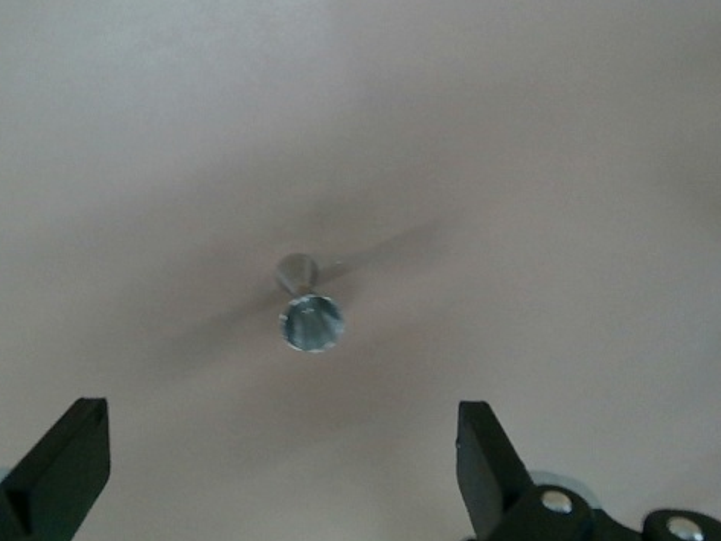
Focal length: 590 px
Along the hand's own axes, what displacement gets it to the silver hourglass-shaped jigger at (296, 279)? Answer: 1.7 cm left; 6.3 cm down; 40.3 cm forward
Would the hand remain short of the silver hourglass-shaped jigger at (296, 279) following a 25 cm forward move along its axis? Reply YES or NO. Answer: YES
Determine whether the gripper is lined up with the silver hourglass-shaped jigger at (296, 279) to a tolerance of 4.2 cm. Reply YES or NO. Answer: NO
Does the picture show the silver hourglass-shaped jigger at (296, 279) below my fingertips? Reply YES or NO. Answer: NO
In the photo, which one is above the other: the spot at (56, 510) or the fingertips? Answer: the fingertips
